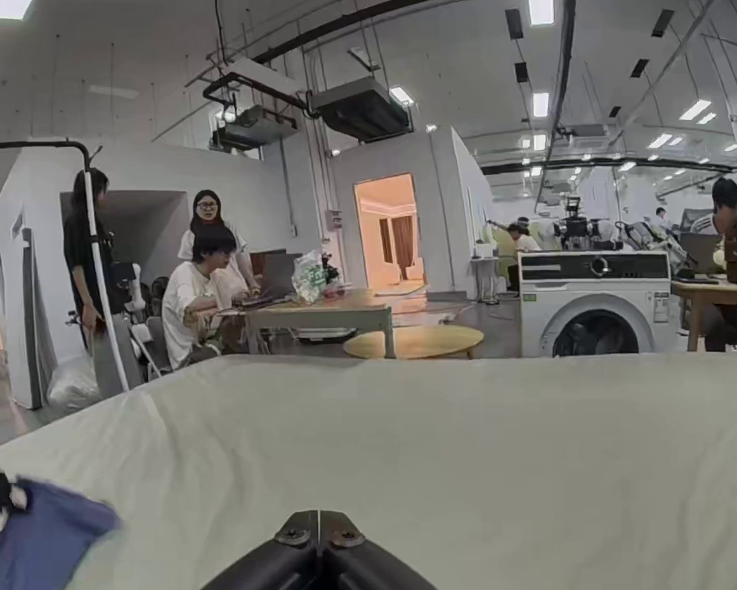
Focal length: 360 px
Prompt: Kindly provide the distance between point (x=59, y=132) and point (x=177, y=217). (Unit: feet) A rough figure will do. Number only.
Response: 9

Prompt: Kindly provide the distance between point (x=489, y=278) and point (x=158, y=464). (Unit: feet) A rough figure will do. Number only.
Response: 20

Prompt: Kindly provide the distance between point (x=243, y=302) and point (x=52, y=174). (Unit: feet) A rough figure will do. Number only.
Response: 12

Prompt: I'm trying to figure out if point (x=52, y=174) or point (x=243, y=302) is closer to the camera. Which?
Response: point (x=243, y=302)

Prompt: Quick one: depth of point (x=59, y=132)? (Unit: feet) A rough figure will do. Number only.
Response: 13

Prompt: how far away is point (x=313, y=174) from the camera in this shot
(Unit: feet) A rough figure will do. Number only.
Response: 20

